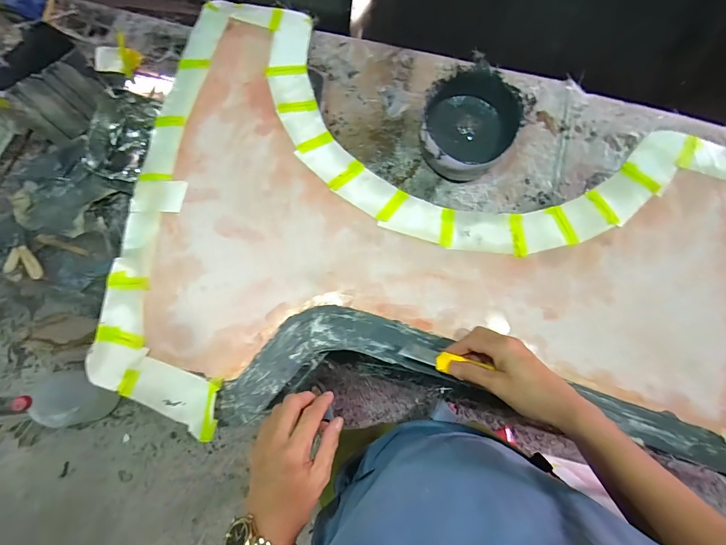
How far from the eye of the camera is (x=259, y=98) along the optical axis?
57.2cm

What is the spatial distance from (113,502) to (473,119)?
1.537 meters

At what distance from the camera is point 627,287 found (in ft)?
1.599

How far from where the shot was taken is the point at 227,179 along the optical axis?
53.4 cm

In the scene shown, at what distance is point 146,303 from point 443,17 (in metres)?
1.243

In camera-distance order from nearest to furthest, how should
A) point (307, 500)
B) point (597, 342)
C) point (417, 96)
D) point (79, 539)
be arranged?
point (307, 500) → point (597, 342) → point (417, 96) → point (79, 539)

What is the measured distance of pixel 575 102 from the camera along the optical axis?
73.4 centimetres

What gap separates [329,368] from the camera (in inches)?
51.94

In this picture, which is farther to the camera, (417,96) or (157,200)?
(417,96)

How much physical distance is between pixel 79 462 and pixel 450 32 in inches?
74.93

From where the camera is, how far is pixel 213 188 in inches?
20.93

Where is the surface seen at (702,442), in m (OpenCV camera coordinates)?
(0.416, 0.208, 0.456)

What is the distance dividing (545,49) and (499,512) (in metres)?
1.383

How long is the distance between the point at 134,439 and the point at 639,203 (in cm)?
154.8

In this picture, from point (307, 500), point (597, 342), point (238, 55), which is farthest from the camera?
point (238, 55)

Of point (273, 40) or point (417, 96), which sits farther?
point (417, 96)

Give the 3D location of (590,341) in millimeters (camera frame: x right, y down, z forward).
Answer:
(293, 89, 479)

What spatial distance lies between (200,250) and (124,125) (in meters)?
0.415

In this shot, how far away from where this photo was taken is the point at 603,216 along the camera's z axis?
1.680 ft

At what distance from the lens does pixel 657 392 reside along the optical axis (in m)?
0.464

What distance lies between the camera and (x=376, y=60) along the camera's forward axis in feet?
2.572

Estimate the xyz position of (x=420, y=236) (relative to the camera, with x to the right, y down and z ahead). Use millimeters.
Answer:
(79, -49, 515)

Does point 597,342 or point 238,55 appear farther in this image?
point 238,55
